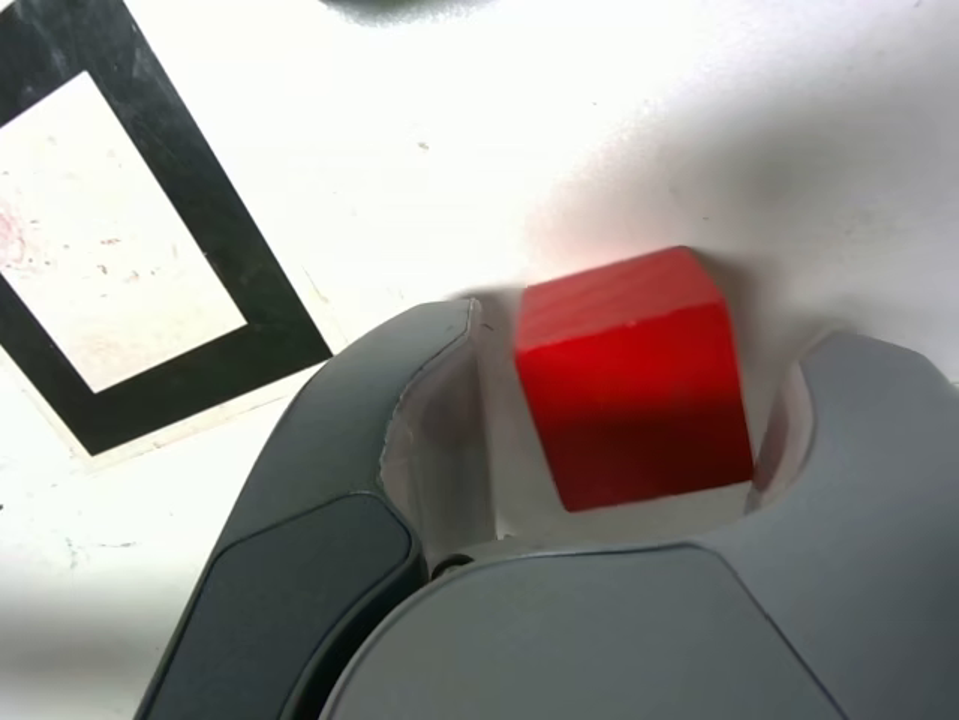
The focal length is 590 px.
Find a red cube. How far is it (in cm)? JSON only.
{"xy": [627, 368], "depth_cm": 10.8}
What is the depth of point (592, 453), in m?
0.117
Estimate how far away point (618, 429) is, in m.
0.114
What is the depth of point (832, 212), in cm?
13.1
